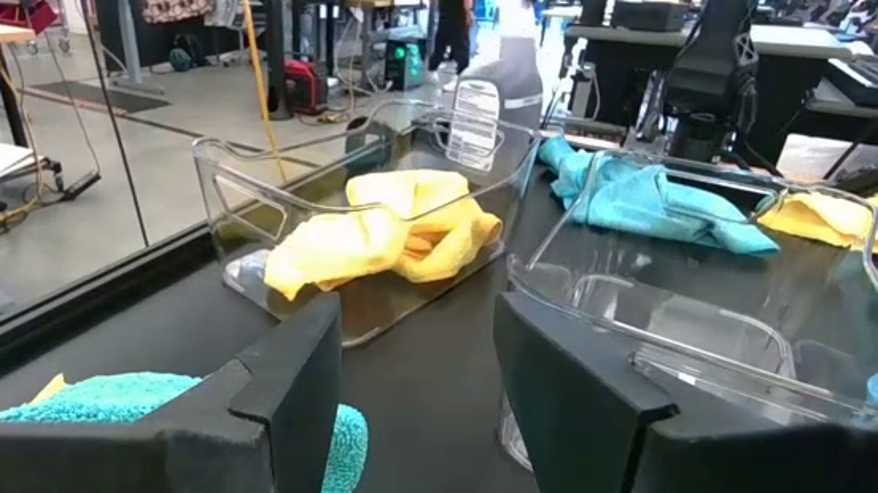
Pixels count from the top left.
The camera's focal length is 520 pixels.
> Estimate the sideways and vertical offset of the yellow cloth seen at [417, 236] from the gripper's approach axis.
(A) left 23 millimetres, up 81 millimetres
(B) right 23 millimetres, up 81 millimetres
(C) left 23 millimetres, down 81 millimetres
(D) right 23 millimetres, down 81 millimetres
D
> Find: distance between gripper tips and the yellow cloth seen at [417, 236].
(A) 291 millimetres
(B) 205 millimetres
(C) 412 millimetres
A
